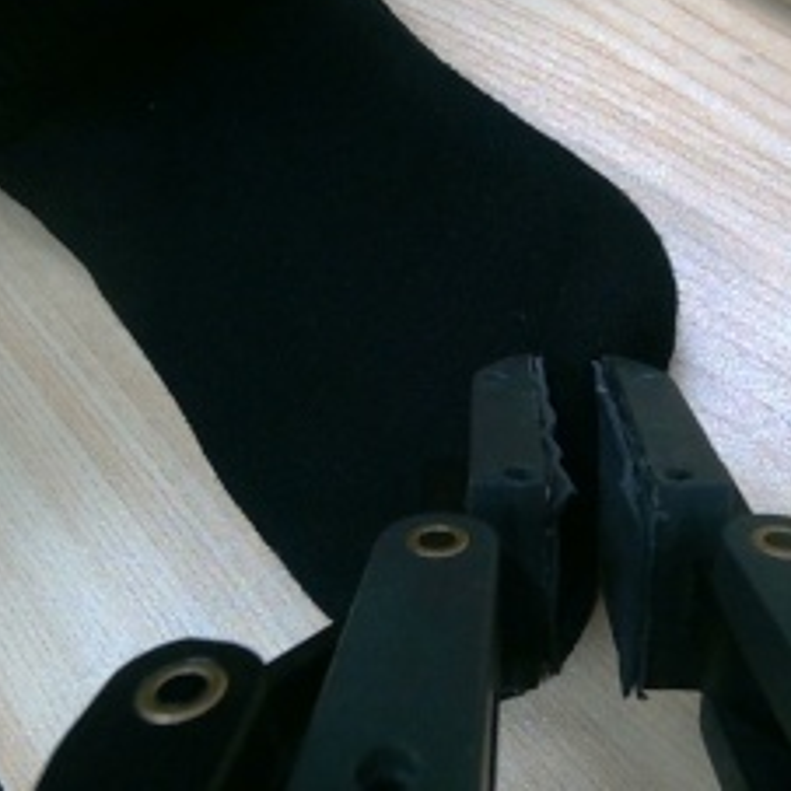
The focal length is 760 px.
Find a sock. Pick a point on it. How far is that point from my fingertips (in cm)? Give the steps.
Where the fingertips would meet: pixel (562, 415), depth: about 11.2 cm
Sock: pixel (341, 239), depth: about 13.4 cm
Forward = object depth - fingertip depth = 13.4 - 11.2 = 2.2 cm
Right of the fingertips: about -3.7 cm
Down from the fingertips: about -3.0 cm
Straight-line distance = sqrt(forward^2 + right^2 + down^2) = sqrt(2.2^2 + (-3.7)^2 + (-3.0)^2) = 5.2 cm
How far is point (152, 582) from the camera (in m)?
0.142
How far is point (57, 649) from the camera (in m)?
0.143
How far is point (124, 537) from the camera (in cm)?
14.5
